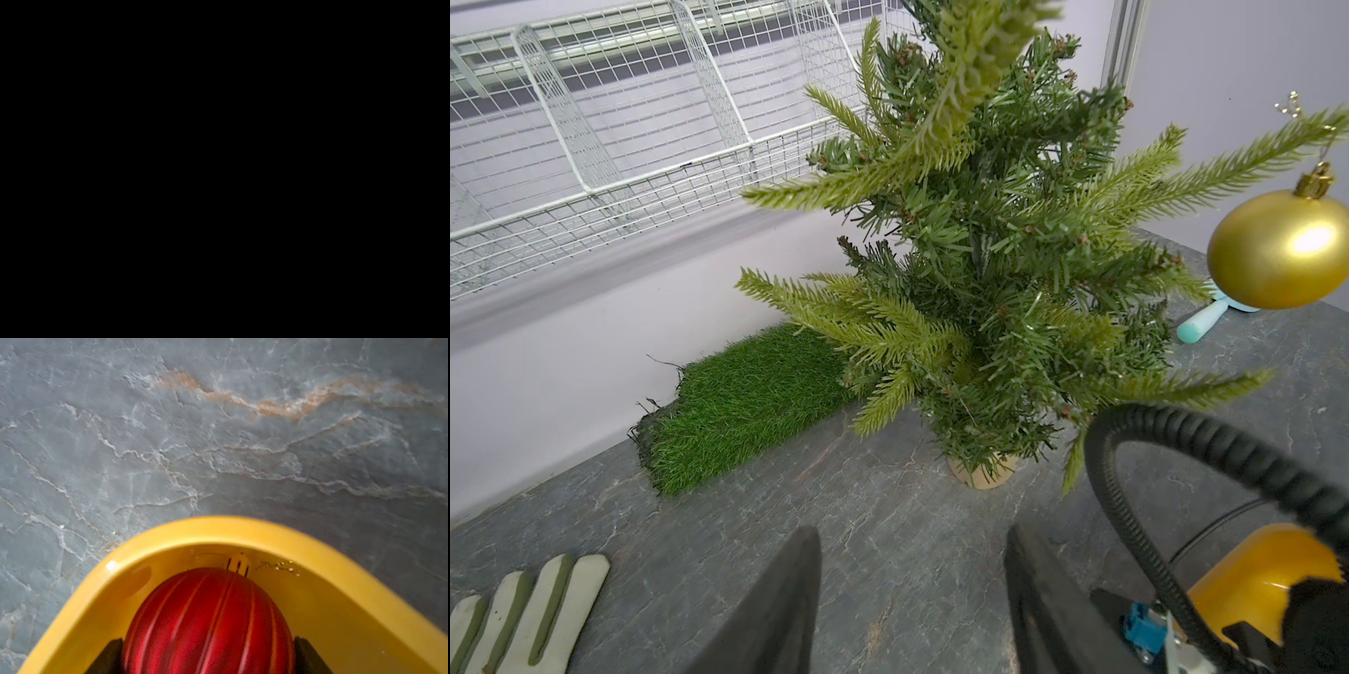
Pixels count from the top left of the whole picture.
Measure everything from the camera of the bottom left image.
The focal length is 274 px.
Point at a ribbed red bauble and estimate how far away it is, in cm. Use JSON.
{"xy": [209, 658], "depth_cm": 6.6}
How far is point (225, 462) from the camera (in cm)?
12.9
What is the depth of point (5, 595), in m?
0.17
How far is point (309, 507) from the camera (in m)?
0.12
